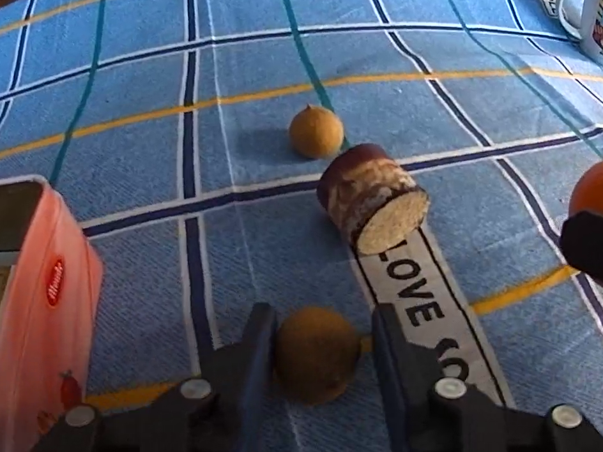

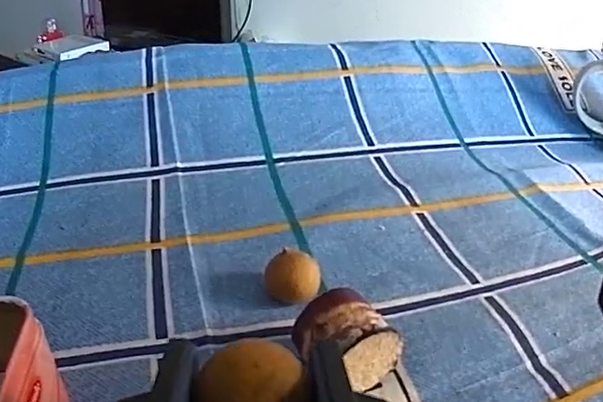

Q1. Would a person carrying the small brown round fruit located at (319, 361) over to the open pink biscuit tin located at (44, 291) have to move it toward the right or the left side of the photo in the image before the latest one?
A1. left

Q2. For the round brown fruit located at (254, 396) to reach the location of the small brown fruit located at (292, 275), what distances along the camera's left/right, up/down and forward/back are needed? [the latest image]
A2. 18mm to the right / 10mm up / 134mm forward

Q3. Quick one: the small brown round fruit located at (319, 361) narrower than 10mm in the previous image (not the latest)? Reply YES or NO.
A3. NO

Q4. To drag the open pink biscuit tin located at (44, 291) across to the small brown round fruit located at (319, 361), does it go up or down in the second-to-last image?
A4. down

